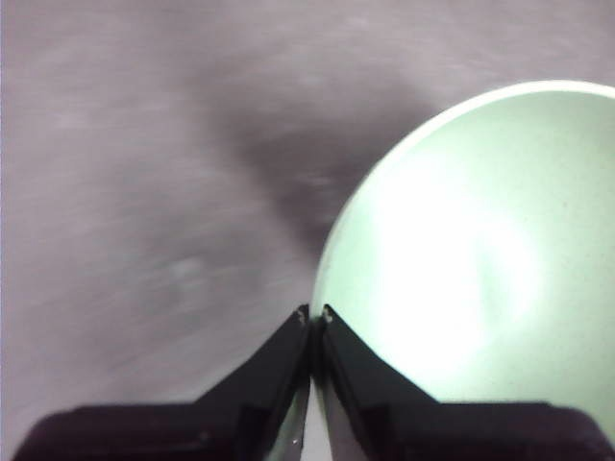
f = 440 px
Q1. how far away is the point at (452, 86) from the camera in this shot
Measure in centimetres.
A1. Roughly 37.5 cm.

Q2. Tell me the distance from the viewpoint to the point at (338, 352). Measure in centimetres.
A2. Roughly 9.8 cm.

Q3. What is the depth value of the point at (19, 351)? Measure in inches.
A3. Roughly 12.6 in.

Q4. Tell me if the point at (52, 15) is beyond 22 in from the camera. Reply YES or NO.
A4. NO.

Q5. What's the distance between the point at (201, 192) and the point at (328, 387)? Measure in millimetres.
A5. Roughly 270 mm.

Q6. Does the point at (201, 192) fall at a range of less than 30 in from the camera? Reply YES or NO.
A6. YES.

